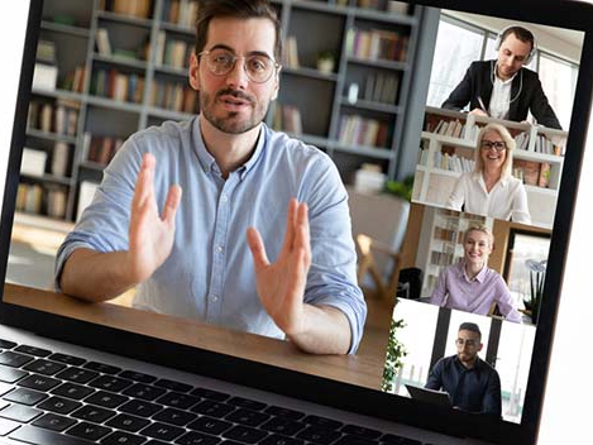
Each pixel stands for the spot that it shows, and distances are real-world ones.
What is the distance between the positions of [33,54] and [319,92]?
20 centimetres

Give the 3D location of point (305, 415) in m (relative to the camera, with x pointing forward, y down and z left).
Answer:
(1.03, 0.11, 0.00)

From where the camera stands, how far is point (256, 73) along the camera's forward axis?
1045 millimetres

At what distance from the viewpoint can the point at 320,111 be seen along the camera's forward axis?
3.36 feet

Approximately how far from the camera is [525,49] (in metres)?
1.01

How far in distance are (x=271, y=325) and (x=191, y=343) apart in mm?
54

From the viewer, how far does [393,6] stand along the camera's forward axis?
1044mm

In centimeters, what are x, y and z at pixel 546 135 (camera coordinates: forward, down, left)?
(101, -5, -13)

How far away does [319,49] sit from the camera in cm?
104

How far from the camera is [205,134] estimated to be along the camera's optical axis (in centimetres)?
105

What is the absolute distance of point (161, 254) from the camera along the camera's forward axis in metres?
1.06

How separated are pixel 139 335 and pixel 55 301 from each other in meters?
0.07

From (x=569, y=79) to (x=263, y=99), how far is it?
167 mm

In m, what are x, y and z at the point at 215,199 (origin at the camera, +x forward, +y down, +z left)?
(1.03, -0.01, 0.05)

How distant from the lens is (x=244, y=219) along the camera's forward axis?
103 centimetres

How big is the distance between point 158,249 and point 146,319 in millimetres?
44

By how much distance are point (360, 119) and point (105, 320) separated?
198 millimetres

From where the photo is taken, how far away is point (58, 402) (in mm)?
1032
